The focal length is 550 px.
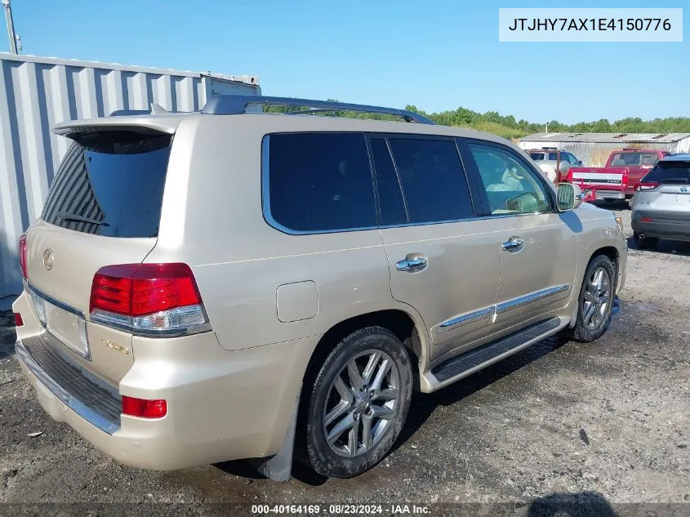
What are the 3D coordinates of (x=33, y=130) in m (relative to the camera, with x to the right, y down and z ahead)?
(-3.39, -1.39, 5.95)

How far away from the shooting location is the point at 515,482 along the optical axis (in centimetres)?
291

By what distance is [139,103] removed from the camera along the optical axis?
6.72 metres

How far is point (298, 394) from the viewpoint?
253 cm

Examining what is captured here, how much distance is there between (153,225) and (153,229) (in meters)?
0.01

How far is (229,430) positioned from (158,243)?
0.84 m

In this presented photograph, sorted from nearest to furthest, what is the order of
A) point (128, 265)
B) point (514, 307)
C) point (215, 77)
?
point (128, 265), point (514, 307), point (215, 77)

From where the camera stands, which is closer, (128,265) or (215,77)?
(128,265)

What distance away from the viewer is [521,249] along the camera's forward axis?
3779 millimetres

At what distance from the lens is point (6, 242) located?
235 inches

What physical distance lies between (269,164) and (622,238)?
156 inches

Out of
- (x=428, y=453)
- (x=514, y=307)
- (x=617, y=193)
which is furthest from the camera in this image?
(x=617, y=193)

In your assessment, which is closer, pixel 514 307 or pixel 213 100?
pixel 213 100

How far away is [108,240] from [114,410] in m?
0.72

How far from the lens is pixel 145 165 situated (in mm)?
2408

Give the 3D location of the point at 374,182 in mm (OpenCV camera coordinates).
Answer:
(162, -419, 3023)

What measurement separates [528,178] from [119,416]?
10.9 ft

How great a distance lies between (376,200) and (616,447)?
206cm

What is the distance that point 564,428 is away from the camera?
3.49 meters

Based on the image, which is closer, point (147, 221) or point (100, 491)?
point (147, 221)

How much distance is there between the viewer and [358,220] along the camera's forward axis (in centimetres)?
287

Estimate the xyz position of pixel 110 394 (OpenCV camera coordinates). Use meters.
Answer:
(-1.01, 0.59, 2.37)

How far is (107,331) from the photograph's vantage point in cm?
226
